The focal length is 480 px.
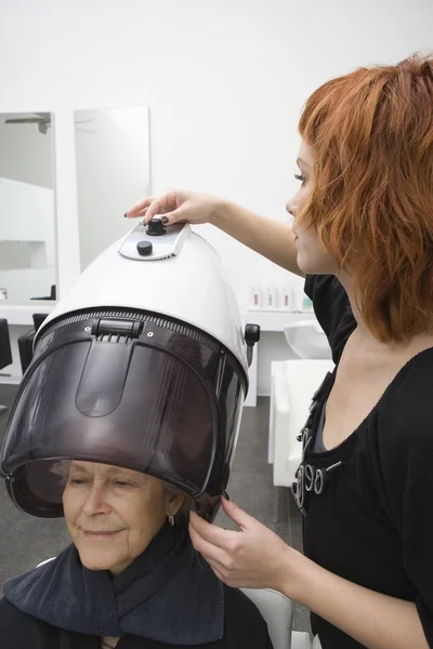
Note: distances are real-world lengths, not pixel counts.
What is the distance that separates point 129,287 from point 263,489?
83.1 inches

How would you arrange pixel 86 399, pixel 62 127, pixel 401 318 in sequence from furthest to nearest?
1. pixel 62 127
2. pixel 401 318
3. pixel 86 399

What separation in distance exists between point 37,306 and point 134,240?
3504 millimetres

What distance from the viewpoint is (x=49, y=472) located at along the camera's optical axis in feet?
2.64

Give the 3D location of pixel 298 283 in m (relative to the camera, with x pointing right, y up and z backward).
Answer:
(0.66, 0.33, -3.82)

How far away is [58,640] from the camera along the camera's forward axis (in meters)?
0.80

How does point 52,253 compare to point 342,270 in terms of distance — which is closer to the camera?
point 342,270

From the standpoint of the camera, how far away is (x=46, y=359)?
0.63m

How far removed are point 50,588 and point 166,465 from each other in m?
0.47

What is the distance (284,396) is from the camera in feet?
6.87

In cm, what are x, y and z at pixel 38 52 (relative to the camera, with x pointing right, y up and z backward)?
(-138, 210, -368)

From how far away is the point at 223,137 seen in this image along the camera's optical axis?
11.9 ft

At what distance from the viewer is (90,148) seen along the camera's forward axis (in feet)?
12.3

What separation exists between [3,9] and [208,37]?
1609 mm

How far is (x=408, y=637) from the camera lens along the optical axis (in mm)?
621

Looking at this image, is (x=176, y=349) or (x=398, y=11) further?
(x=398, y=11)

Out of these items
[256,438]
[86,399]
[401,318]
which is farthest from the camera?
[256,438]

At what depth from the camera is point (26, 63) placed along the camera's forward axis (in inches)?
146

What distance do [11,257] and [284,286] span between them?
230cm

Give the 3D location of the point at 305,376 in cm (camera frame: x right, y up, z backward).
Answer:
(44, -26, -236)

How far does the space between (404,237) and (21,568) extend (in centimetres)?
199

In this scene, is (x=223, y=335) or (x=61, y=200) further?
(x=61, y=200)

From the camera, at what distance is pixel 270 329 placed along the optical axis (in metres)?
3.63
